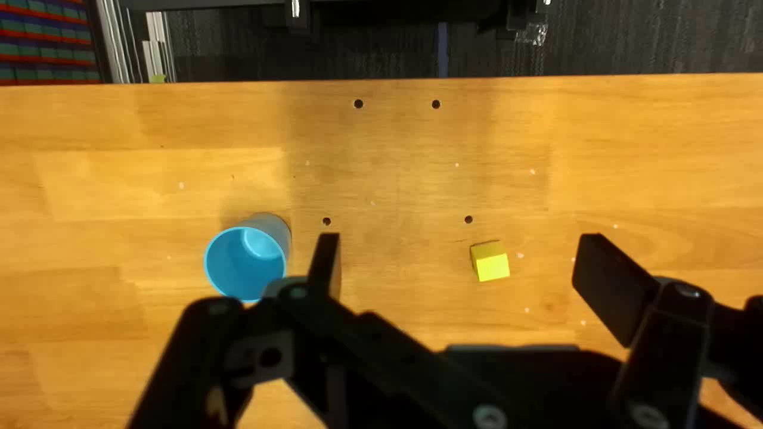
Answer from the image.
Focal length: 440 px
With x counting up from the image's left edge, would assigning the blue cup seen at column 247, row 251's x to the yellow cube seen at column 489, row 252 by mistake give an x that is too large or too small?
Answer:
too small
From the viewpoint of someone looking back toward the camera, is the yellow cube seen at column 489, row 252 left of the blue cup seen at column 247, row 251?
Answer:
yes
